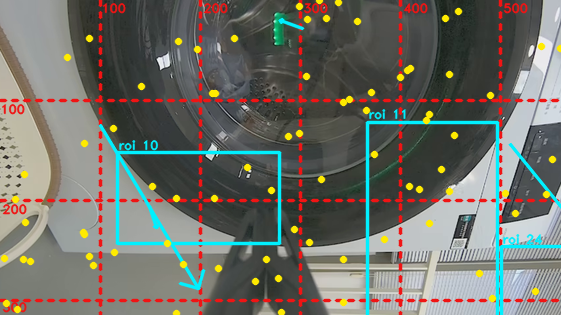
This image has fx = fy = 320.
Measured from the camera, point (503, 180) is 385 millimetres away.
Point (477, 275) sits 1513 millimetres from the camera.
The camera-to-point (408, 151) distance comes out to 355 millimetres.
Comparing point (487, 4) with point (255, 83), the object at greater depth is point (255, 83).
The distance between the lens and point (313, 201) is 392 millimetres.
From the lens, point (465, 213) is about 410 millimetres away.
